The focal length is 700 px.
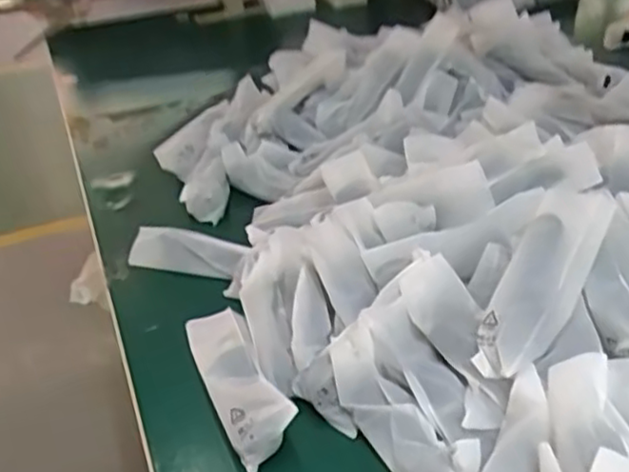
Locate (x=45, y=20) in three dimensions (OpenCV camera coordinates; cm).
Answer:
(-63.0, -50.5, 165.5)

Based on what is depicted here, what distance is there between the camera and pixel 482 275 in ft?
1.723

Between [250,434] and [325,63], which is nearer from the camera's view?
[250,434]

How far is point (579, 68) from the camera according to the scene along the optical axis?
849 mm

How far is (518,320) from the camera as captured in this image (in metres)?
0.457

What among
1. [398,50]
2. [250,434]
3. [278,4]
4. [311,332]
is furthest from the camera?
[278,4]

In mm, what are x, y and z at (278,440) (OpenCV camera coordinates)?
(-24, 137, 471)

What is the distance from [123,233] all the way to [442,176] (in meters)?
0.343

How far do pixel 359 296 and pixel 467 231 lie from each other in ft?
0.325

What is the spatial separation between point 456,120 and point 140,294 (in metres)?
0.377

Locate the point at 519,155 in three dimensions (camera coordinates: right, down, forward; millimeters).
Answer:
(172, -68, 584)

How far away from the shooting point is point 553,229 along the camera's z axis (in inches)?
19.45

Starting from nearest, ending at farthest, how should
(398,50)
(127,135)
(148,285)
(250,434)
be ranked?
1. (250,434)
2. (148,285)
3. (398,50)
4. (127,135)

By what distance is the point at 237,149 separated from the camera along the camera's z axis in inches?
31.32

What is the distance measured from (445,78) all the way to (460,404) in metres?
0.446

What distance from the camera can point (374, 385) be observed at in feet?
1.634

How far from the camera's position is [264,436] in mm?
467

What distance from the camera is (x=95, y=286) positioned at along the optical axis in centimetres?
131.2

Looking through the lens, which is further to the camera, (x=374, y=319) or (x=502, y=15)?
(x=502, y=15)

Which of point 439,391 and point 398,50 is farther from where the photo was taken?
point 398,50

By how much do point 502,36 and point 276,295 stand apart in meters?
0.496

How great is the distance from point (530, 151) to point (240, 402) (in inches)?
12.42

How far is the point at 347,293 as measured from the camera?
547 mm
